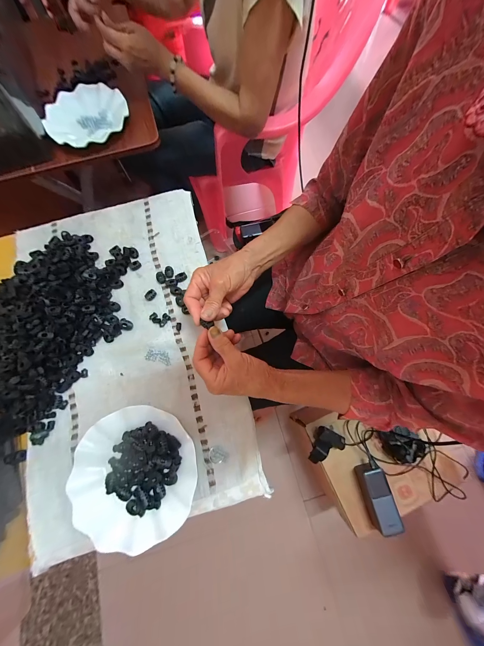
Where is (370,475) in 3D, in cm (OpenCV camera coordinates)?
(30.6, 36.3, 53.3)

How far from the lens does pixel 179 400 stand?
0.372 metres

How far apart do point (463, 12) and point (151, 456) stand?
0.527m

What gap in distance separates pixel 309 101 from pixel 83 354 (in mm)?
762

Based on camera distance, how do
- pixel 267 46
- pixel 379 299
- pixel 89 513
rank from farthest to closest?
pixel 267 46, pixel 89 513, pixel 379 299

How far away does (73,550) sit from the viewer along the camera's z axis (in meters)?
0.324

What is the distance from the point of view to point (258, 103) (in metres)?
0.498

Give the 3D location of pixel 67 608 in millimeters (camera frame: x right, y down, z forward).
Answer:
(-535, 875, 686)

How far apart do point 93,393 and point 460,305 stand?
1.645ft

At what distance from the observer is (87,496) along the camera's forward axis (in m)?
0.323

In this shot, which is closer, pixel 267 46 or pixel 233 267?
pixel 233 267

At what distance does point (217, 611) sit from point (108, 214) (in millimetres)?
1804

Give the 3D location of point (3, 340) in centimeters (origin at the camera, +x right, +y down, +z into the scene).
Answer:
(-39.1, 2.8, 36.5)

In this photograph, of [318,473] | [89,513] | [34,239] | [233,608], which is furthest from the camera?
[233,608]

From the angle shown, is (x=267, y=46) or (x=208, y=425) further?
(x=267, y=46)

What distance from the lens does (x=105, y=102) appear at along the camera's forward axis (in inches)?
20.15

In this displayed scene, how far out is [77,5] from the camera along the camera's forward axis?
1.438ft

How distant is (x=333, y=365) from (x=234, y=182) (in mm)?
673

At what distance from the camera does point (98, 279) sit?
42.7 centimetres

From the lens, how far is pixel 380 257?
25.0 cm

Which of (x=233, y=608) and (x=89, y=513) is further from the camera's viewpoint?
(x=233, y=608)

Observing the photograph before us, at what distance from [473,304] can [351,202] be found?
6.45 inches

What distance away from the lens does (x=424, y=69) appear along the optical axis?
0.571 feet
